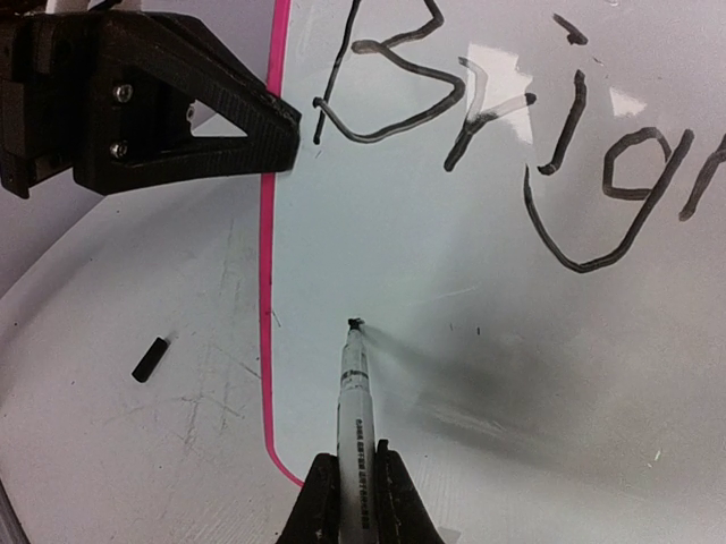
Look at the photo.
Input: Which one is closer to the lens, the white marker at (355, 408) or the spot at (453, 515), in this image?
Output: The white marker at (355, 408).
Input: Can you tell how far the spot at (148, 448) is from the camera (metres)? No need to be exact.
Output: 0.25 metres.
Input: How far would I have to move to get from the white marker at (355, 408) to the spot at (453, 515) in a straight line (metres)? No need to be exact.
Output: 0.11 metres.
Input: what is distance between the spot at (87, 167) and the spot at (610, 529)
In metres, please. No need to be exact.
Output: 0.25 metres.
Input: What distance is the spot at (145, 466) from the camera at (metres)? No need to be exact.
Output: 0.24 metres.
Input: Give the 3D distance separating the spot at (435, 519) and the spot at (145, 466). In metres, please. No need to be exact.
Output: 0.22 metres.
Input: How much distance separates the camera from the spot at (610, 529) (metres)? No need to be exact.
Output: 0.12 metres.
